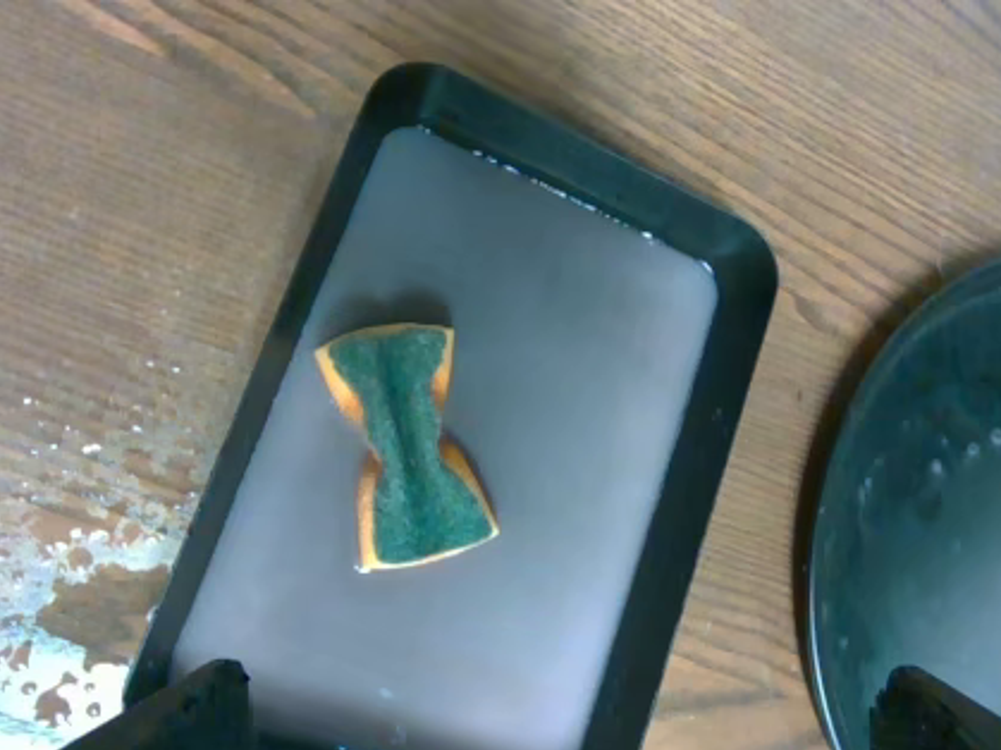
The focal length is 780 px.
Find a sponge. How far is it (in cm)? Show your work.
Position in the image: (412, 450)
Edges: (384, 326), (429, 559)
Span in the image = √((429 - 384)² + (559 - 326)²) = 237 px
Real span ≈ 9.0 cm
Distance from the camera = focal length · real span / span in the image = 780 · 9.0 / 237 = 29.6 cm
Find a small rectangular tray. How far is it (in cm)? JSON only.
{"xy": [545, 455], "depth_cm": 34.1}
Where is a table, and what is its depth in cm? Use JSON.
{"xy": [13, 287], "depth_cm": 28.2}
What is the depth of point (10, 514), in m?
0.277
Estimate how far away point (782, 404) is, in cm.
38.6
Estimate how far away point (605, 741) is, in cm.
32.7
